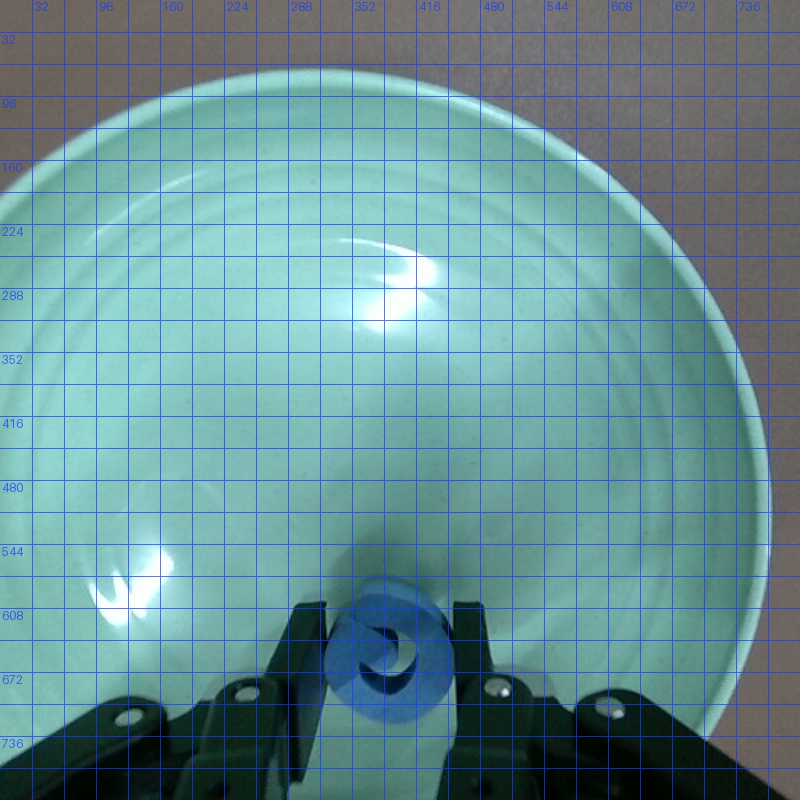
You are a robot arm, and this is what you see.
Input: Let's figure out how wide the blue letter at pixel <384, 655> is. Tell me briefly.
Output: The blue letter at pixel <384, 655> is roughly 1.2 in across.
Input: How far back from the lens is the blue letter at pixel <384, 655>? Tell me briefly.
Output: The depth of the blue letter at pixel <384, 655> is 5.7 in.
